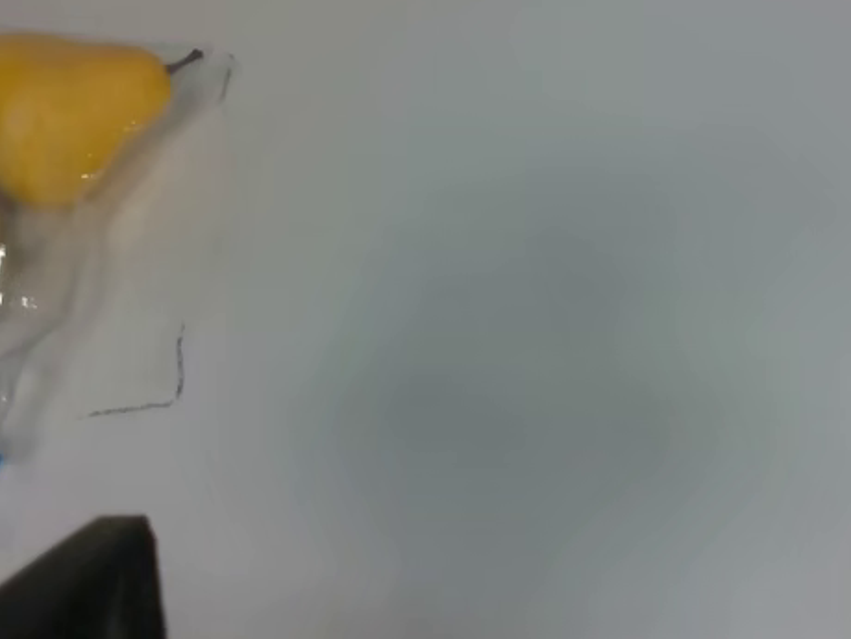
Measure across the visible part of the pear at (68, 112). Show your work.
True size ≈ 7.7 cm
Edge pixels: (57, 207), (77, 41)
Size in pixels = √((77 - 57)² + (207 - 41)²) = 167 px
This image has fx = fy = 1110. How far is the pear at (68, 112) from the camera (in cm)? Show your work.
Depth = focal length × true size / size in pixels = 1110 × 7.7 / 167 = 51.2 cm
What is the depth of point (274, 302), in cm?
49.7
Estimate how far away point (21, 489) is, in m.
0.446
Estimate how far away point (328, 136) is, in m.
0.567
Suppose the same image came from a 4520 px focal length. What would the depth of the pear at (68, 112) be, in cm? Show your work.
Depth = focal length × true size / size in pixels = 4520 × 7.7 / 167 = 208.4 cm
